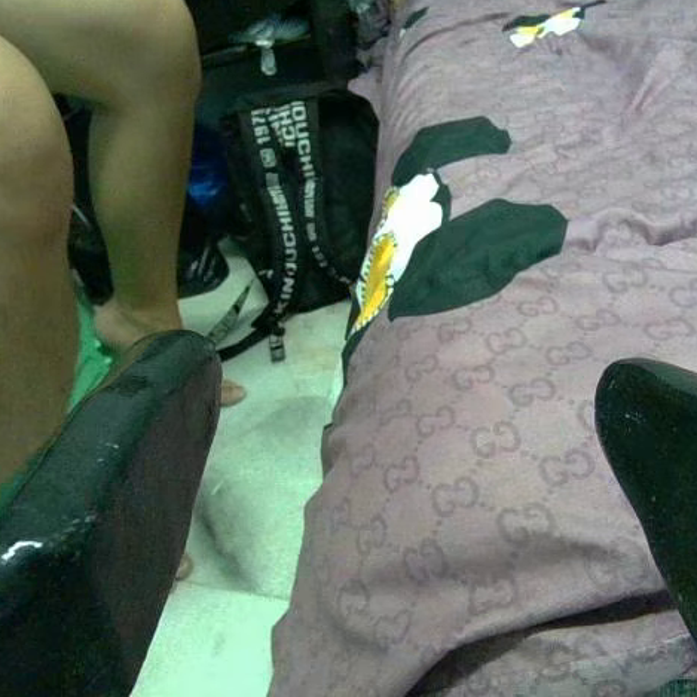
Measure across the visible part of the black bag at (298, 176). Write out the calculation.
True size ≈ 35.9 cm
Edges: (297, 311), (300, 90)
Apparent size = √((300 − 297)² + (311 − 90)²) = 221 px
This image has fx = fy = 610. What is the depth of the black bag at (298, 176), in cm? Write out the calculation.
Distance = focal length × true size ÷ apparent size = 610 × 35.9 ÷ 221 = 99.1 cm
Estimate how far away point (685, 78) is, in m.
0.432
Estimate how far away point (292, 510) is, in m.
0.743
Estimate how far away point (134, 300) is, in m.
0.798
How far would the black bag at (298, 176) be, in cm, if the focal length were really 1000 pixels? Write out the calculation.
Distance = focal length × true size ÷ apparent size = 1000 × 35.9 ÷ 221 = 162.4 cm
